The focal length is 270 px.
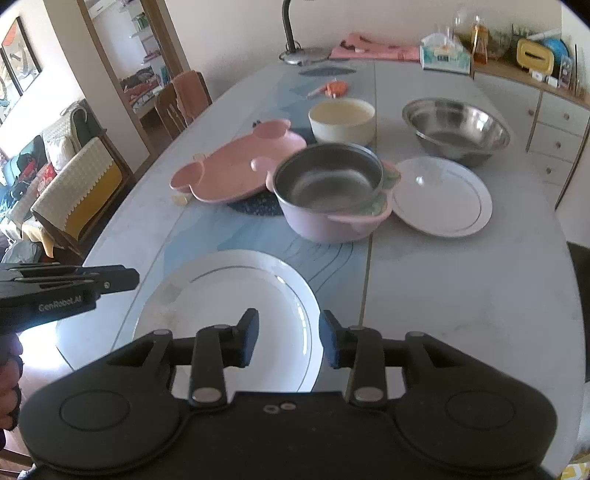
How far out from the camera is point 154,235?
39.8cm

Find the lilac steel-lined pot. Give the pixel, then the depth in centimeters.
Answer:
[328, 196], 33.1 centimeters

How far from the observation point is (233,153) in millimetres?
459

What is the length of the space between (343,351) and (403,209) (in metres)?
0.288

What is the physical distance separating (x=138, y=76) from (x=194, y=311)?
4285 millimetres

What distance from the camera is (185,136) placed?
24.13 inches

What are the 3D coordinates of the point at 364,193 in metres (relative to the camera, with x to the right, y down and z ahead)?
(0.090, -0.071, 0.320)

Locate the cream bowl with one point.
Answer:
(343, 119)

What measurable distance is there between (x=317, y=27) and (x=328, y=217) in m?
1.142

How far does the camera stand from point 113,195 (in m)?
1.747

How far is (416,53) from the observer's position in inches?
28.49

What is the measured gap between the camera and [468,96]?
51.6cm

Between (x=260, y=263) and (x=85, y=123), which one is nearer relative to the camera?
(x=260, y=263)

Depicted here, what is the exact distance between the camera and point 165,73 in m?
2.420

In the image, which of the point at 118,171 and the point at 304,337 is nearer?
the point at 304,337

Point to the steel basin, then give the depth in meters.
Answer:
(455, 127), 0.413 meters

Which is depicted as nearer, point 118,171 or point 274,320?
point 274,320

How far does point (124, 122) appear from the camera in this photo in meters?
1.802

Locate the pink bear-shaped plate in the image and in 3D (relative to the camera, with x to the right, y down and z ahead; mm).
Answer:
(236,165), at (-93, -148, 450)

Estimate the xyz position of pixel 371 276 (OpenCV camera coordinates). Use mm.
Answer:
(87, 26, 284)

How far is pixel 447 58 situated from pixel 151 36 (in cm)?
312.0
